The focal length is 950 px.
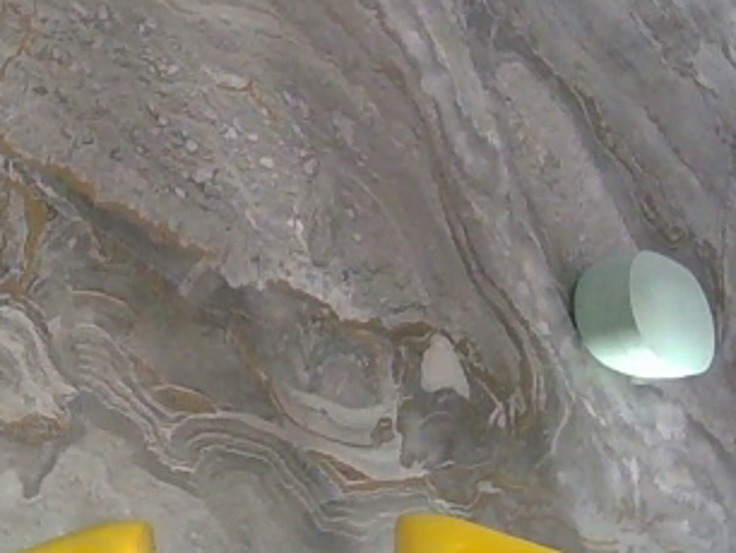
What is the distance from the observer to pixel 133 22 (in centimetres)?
22.3

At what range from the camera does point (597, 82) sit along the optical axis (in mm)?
396

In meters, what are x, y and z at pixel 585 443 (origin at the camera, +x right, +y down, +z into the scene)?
(0.071, 0.055, 0.329)

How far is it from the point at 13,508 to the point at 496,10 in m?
0.252

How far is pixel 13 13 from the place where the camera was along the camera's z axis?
199 mm

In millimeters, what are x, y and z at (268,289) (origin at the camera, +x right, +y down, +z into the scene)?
(-25, 3, 238)

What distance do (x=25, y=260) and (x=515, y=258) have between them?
179 millimetres

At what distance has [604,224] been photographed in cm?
37.2

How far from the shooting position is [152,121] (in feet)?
0.728

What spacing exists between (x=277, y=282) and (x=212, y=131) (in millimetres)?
42

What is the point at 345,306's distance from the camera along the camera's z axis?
25.8cm

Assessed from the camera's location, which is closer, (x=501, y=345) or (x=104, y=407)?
(x=104, y=407)

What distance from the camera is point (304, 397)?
0.240 m

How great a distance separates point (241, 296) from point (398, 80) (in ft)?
0.332

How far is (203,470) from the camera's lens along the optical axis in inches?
8.37

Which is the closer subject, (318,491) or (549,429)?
(318,491)

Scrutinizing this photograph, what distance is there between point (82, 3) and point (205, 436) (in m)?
0.105

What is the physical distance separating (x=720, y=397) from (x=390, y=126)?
20.7cm

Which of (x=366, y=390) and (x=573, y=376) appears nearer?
(x=366, y=390)

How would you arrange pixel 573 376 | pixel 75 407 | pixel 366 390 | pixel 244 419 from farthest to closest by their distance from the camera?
pixel 573 376, pixel 366 390, pixel 244 419, pixel 75 407

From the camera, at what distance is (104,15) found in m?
0.217

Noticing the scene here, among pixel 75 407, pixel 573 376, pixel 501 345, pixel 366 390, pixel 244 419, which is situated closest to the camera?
pixel 75 407

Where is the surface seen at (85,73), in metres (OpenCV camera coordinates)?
(-0.065, -0.047, 0.210)
